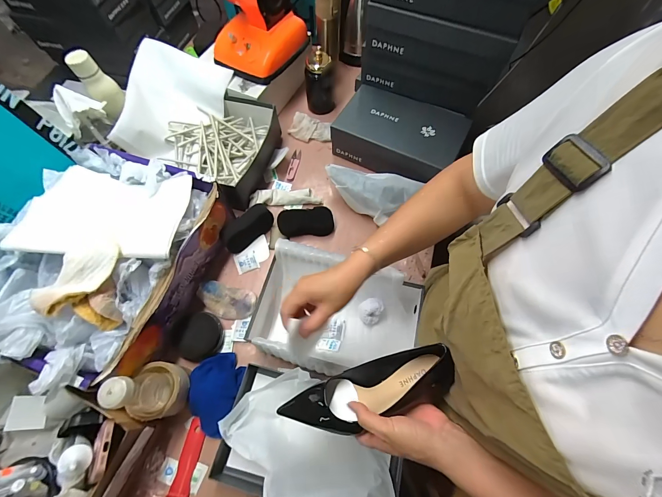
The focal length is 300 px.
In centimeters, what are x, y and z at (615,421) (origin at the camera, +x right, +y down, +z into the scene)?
(17.2, 10.5, 18.4)

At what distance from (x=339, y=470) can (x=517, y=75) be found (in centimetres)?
100.4

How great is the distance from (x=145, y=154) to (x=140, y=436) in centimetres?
58.4

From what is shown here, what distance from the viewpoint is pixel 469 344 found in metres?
0.286

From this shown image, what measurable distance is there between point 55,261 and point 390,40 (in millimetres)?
767

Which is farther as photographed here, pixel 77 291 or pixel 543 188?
pixel 77 291

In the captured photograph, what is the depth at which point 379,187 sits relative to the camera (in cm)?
66.1

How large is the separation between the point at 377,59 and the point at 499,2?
25.3 cm

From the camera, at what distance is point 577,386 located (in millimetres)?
206

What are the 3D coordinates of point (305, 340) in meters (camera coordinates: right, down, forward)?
(-0.037, 0.130, 0.429)

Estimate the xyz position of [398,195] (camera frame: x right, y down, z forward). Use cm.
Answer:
(15.0, -11.8, 67.3)

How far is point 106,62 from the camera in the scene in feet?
2.804

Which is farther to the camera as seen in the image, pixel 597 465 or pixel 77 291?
pixel 77 291

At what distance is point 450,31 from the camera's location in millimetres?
587

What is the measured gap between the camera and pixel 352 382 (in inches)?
17.58

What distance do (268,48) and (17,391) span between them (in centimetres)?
85.0

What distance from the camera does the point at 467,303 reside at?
282 millimetres

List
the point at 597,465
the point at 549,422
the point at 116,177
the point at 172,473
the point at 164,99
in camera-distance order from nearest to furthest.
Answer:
the point at 597,465, the point at 549,422, the point at 172,473, the point at 116,177, the point at 164,99

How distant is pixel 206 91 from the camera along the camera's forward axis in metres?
0.771

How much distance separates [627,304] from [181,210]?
589 mm

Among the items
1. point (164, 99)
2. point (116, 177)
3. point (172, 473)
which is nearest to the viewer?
point (172, 473)

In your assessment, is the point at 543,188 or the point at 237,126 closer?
the point at 543,188

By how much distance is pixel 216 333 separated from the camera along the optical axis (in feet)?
1.951
